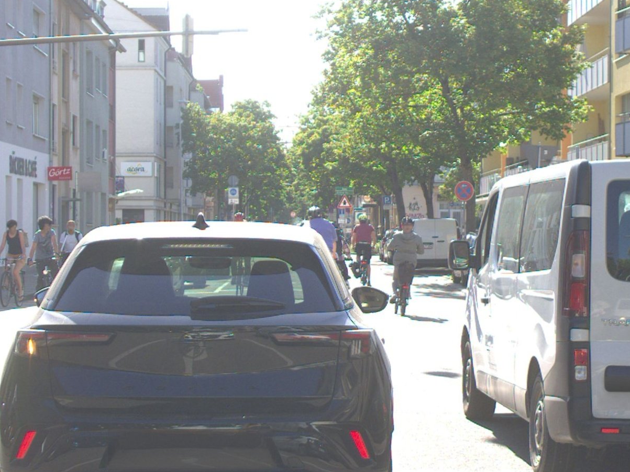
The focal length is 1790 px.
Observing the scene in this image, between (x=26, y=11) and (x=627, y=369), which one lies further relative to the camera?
(x=26, y=11)

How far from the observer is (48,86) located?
57.2 m

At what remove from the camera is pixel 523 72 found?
178 ft

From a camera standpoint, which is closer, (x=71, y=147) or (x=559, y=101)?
(x=559, y=101)

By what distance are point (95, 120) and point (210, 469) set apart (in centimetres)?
6420

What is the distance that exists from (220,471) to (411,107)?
164 feet

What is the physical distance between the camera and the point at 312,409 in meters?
7.52

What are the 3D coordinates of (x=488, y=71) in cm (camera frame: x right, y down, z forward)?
(509, -477, 5264)

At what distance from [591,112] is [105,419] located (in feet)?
163

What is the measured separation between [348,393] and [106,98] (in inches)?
2624

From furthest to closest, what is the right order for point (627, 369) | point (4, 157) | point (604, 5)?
point (604, 5), point (4, 157), point (627, 369)

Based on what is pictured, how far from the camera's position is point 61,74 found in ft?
196

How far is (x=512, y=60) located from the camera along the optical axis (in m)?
51.0

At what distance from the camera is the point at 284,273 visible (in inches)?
306

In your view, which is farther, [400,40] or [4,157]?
[400,40]

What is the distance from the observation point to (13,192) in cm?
4969

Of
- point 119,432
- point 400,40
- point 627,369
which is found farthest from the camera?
point 400,40

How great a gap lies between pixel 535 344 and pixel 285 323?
4.28 meters

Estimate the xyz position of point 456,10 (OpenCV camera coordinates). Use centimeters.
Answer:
(399, -632, 5057)

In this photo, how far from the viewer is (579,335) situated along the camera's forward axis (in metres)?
9.99

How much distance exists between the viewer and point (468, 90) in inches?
2091

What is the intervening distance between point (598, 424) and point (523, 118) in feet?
157

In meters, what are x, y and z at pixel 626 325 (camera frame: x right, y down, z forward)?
(1.73, 0.50, 10.01)
